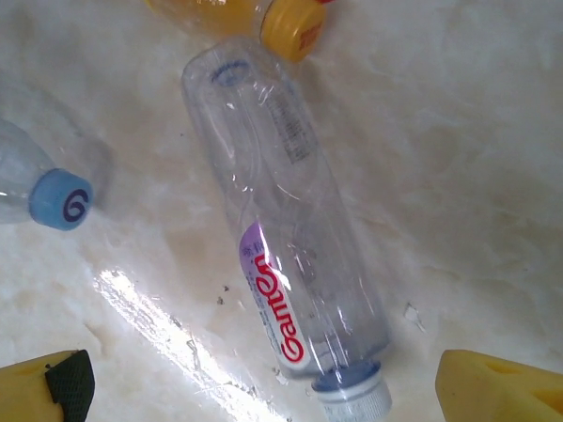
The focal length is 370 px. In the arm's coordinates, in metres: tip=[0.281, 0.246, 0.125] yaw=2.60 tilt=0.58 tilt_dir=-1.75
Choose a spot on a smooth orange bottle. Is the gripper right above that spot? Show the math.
Smooth orange bottle: pixel (288, 25)
Where the gripper would land: (296, 328)
Error right in the picture ≈ -0.004 m
Error up in the picture ≈ 0.137 m
Picture right, in the arm's axes = (cos(yaw), sin(yaw)) = (cos(2.60), sin(2.60)) = (-0.857, 0.516)
Picture up, in the arm's axes = (-sin(yaw), cos(yaw)) = (-0.516, -0.857)
Move = error right × picture right + error up × picture up = -0.004 × (-0.857, 0.516) + 0.137 × (-0.516, -0.857) = (-0.067, -0.119) m
Goal = tip + move = (0.281, 0.246) + (-0.067, -0.119) = (0.214, 0.127) m
Distance to move = √((-0.067)² + (-0.119)²) = 0.137 m
Lined up (within 0.02 m)? 0.137 ≥ 0.02, so no
